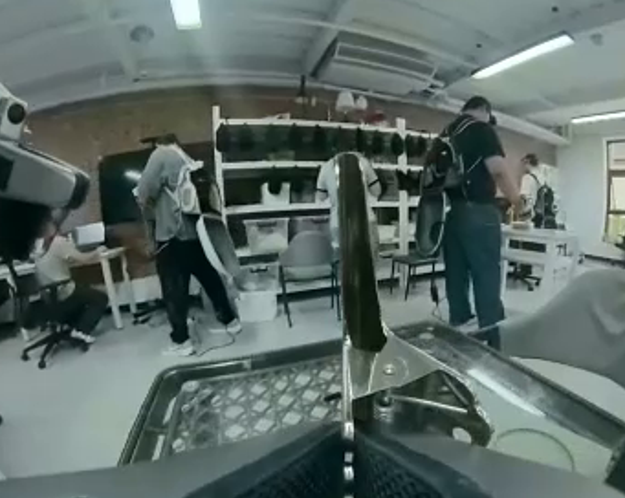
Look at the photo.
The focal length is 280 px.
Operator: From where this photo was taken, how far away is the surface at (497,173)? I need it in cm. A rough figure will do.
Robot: I'd say 149cm.
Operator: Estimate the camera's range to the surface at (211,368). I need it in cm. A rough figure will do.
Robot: It's about 48cm away.
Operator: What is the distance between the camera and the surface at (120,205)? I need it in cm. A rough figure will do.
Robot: 264cm.
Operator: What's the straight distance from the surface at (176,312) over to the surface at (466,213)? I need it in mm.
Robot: Best guess: 2173mm.
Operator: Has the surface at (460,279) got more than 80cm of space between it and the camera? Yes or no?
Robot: Yes
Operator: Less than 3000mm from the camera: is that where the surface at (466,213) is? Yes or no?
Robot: Yes
